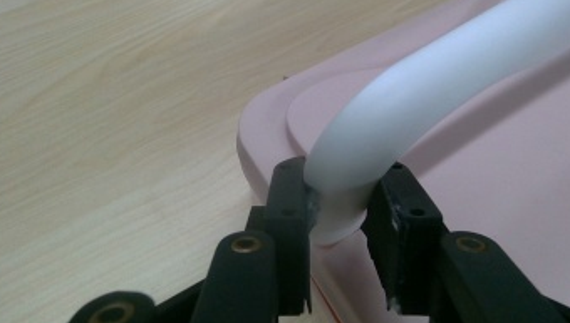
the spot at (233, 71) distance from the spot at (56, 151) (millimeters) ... 162
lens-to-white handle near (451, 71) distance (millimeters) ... 80
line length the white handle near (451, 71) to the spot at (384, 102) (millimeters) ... 17
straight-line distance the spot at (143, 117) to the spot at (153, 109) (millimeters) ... 11
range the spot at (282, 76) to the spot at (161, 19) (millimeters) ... 124
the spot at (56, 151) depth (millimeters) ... 305
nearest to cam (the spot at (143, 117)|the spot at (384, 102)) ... spot at (384, 102)
